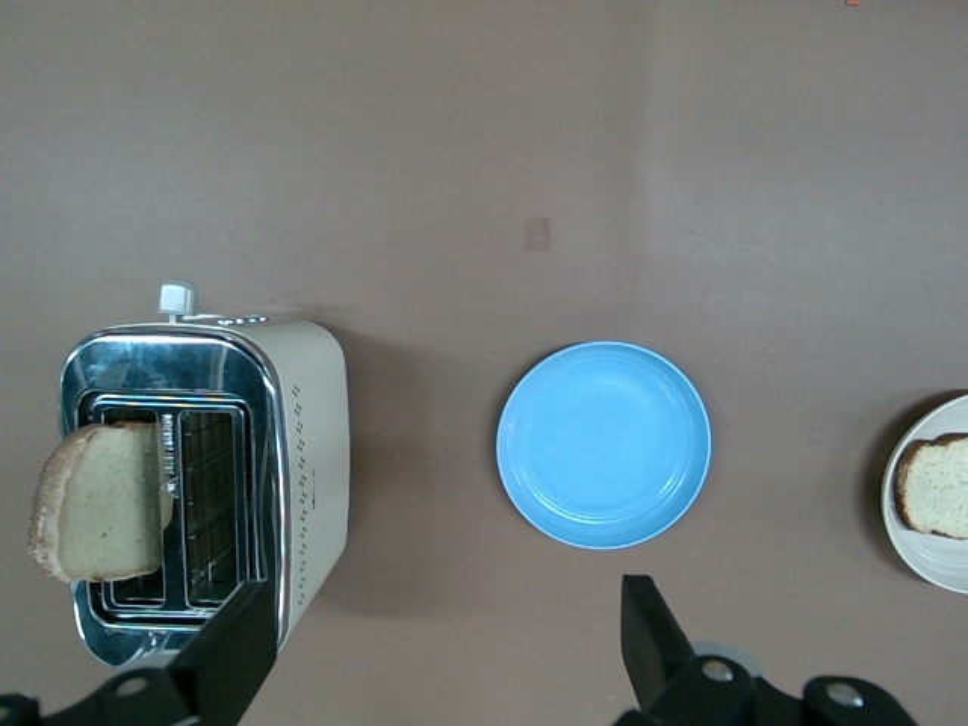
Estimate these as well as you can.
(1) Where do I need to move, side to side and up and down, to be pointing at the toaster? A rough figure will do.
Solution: Left by 15 cm; up by 3 cm.
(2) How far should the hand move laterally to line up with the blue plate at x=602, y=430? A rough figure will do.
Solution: Right by 12 cm.
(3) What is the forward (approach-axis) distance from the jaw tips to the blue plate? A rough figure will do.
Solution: 39 cm.
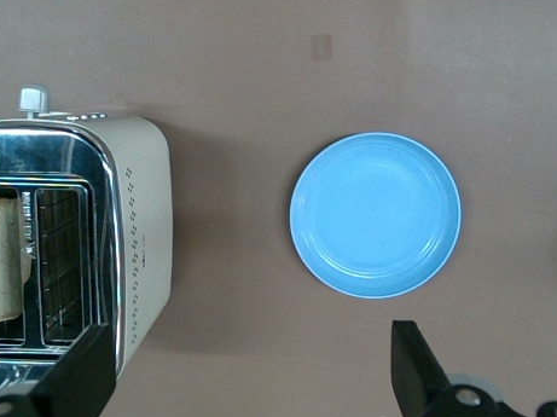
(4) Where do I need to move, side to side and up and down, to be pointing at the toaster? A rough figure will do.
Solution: Left by 15 cm; up by 3 cm.
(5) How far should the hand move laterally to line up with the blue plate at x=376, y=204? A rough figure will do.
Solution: Right by 12 cm.
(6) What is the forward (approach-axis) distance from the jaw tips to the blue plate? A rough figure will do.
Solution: 40 cm.
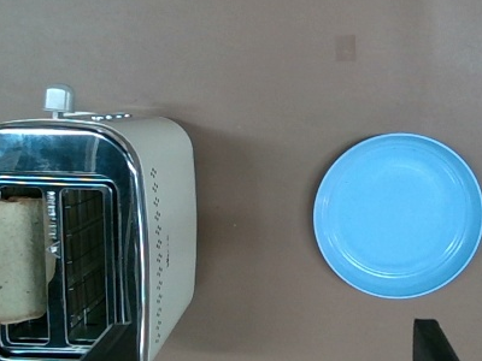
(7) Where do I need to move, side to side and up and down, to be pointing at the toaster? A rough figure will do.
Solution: Left by 15 cm; up by 3 cm.
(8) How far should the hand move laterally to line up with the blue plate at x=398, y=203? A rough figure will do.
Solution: Right by 12 cm.
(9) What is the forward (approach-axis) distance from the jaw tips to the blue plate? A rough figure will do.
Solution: 39 cm.
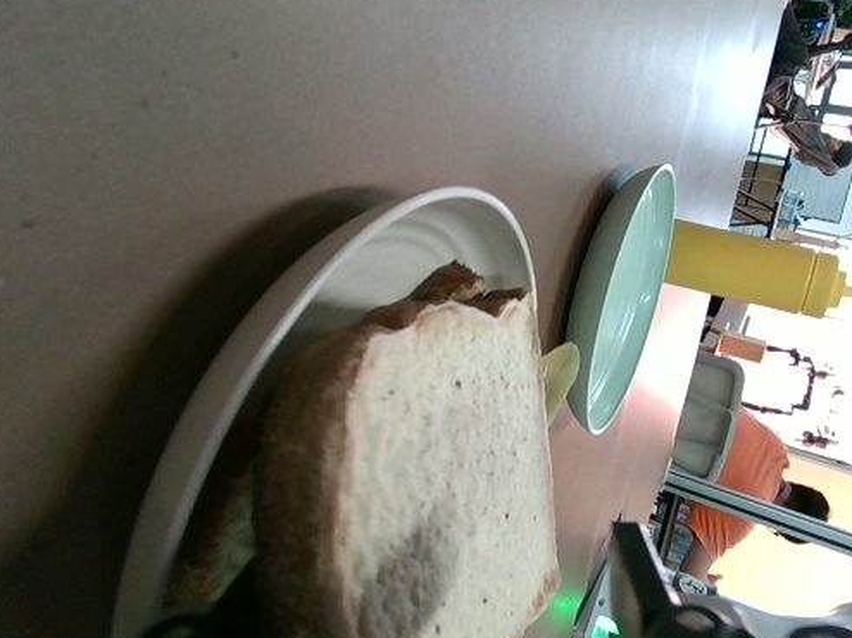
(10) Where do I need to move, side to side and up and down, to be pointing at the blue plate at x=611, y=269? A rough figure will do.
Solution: Right by 7 cm; up by 6 cm.
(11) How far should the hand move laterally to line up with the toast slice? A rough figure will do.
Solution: Left by 1 cm.
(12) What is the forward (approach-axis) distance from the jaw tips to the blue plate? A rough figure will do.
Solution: 24 cm.
